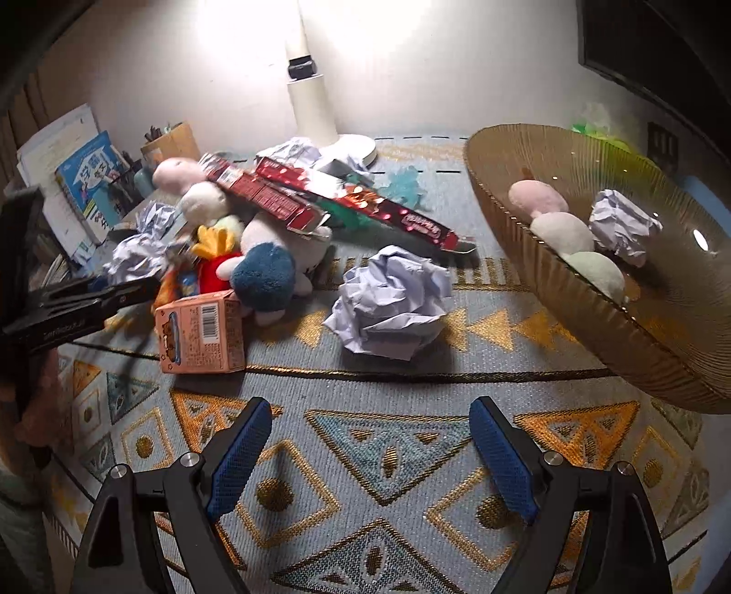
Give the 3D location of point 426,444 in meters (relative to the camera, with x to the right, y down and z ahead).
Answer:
(0.026, 0.054, 0.116)

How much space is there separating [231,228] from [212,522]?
172 mm

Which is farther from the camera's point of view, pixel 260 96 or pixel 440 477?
pixel 260 96

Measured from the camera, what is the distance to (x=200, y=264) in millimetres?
162

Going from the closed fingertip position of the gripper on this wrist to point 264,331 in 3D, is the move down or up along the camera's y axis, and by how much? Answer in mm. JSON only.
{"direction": "up", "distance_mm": 31}

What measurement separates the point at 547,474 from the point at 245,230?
0.653ft

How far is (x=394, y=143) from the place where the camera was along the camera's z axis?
32.9 cm

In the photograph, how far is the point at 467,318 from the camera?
0.153 m

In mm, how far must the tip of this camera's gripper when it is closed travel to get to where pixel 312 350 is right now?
46

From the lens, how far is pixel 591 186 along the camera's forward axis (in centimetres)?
18.3

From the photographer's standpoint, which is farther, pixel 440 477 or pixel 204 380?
pixel 204 380

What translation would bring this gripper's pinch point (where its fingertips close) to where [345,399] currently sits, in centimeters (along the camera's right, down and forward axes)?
(-1.2, 0.1, 0.5)

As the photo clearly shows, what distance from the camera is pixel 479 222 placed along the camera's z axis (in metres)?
0.203

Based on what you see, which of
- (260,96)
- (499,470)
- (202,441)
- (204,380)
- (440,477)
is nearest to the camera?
(499,470)

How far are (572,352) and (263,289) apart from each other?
0.177m

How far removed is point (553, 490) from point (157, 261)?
270 millimetres

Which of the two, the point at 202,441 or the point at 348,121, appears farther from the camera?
the point at 348,121

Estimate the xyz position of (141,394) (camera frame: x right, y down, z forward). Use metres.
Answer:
(-0.163, 0.051, 0.149)

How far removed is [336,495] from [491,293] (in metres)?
0.141

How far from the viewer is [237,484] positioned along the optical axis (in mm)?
73

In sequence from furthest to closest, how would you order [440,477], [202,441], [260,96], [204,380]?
[260,96] → [204,380] → [202,441] → [440,477]

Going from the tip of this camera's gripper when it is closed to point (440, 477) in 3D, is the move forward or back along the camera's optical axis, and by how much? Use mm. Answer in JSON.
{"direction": "back", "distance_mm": 23}

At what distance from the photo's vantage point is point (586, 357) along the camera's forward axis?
125 millimetres

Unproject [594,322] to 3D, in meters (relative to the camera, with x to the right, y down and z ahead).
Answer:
(0.077, 0.000, 0.074)

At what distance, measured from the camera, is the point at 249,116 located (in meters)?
0.329

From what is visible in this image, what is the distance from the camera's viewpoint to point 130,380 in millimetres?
157

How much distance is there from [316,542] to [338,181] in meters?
0.217
